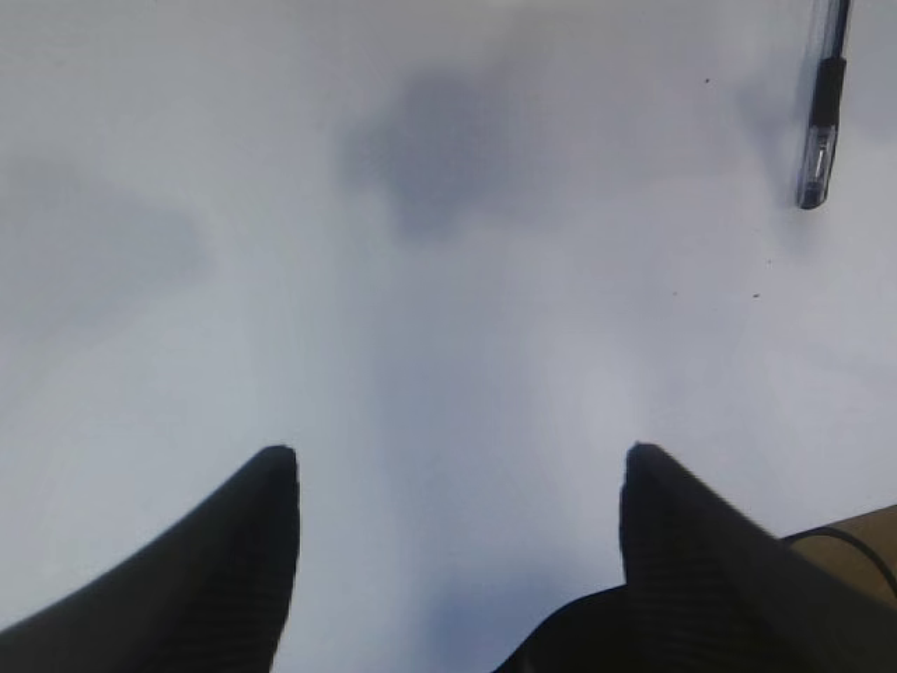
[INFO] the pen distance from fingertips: 29.0 cm
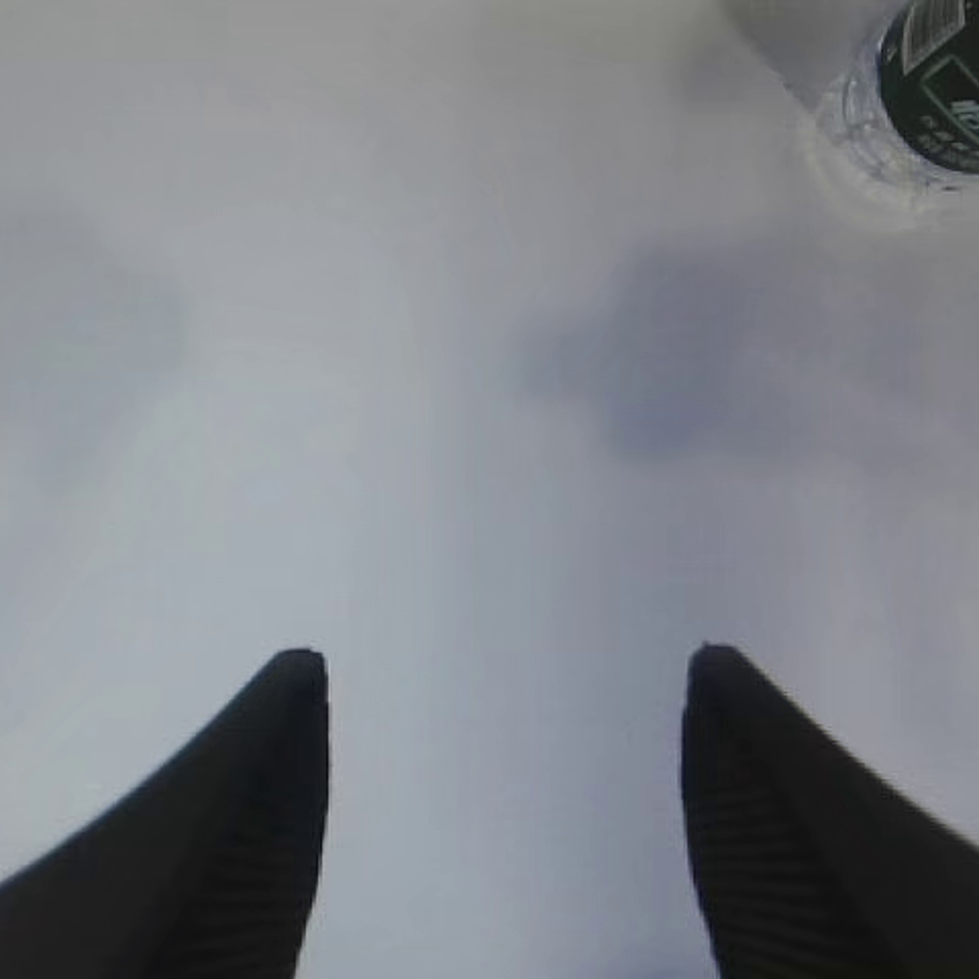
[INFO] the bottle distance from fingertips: 23.2 cm
